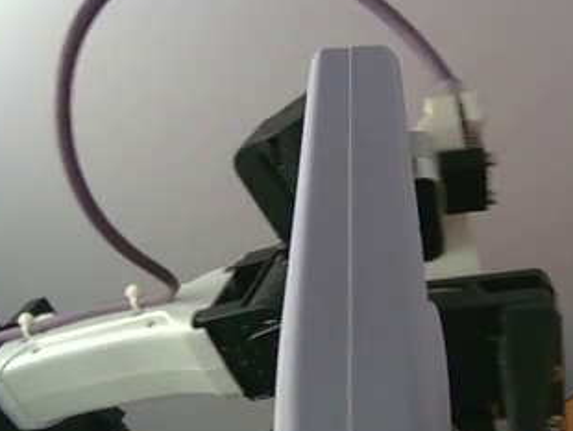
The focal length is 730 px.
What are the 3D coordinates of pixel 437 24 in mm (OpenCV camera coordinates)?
(147, -185, 689)

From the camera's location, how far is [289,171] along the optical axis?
325 mm

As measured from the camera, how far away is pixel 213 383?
0.401 metres

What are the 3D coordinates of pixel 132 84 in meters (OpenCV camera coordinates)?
(-0.150, -0.130, 0.730)

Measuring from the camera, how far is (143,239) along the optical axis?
78.8 centimetres

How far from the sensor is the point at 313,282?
74 millimetres

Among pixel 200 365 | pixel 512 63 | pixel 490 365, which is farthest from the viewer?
pixel 512 63

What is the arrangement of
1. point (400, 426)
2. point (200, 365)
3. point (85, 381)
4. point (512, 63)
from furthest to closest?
point (512, 63), point (85, 381), point (200, 365), point (400, 426)

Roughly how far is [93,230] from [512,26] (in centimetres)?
48.2

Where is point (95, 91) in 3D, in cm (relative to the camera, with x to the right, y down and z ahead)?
(-18.8, -12.3, 73.6)

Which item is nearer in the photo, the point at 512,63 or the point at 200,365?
the point at 200,365

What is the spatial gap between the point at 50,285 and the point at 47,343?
0.374 meters

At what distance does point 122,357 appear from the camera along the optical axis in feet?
1.394

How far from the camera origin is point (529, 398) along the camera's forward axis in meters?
0.220

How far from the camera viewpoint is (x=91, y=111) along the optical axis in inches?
29.30

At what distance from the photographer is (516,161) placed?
2.395ft

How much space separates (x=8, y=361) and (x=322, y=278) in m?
0.441

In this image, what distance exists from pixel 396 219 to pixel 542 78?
0.679 meters

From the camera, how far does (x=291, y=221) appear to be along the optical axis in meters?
0.346

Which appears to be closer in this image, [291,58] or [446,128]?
[446,128]

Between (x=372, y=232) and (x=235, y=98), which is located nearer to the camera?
(x=372, y=232)

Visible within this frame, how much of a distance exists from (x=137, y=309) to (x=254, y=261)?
80 millimetres
